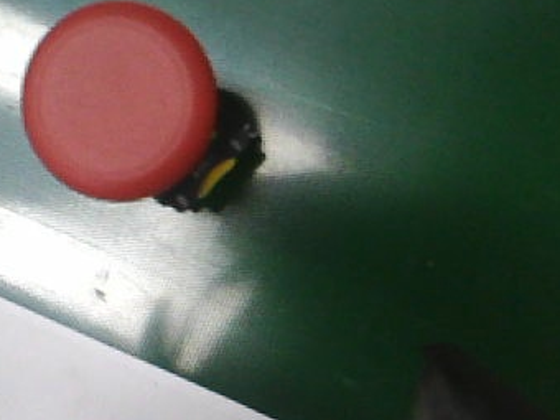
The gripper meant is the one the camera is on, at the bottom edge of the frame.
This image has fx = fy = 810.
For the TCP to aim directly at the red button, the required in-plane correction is 0.016 m left and 0.038 m up.
